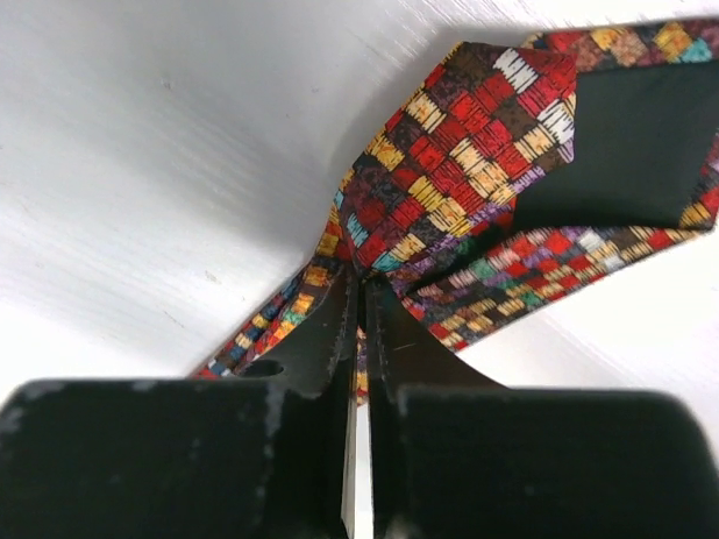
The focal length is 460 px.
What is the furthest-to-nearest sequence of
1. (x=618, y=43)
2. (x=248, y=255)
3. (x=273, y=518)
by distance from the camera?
1. (x=248, y=255)
2. (x=618, y=43)
3. (x=273, y=518)

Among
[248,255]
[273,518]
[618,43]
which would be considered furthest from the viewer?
[248,255]

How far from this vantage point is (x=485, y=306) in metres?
0.167

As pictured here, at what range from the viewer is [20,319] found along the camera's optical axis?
17.9 centimetres

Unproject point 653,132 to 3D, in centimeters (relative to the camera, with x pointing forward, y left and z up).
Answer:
(13.0, -8.6, 4.0)

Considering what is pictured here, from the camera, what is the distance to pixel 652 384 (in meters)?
0.200

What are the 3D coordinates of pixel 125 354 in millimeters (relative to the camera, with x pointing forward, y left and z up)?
(189, 100, -36)

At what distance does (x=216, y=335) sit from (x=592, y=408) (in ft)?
0.558

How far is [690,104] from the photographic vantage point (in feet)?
0.410

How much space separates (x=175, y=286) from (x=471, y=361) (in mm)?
124

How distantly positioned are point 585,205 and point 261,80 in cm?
10.7

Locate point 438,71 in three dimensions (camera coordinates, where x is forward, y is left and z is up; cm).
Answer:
(12.4, -2.1, 5.4)

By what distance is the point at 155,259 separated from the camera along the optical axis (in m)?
0.165

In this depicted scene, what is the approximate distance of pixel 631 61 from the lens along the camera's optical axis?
12.1 cm

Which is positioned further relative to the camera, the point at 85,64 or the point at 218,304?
the point at 218,304

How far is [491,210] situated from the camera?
0.463 ft

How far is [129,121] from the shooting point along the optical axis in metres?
0.139

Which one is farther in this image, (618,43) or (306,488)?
(618,43)

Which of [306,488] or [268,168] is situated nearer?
[306,488]

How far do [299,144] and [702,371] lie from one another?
0.198 meters

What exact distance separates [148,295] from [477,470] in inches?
6.67

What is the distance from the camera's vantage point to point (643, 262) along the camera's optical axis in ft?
0.544
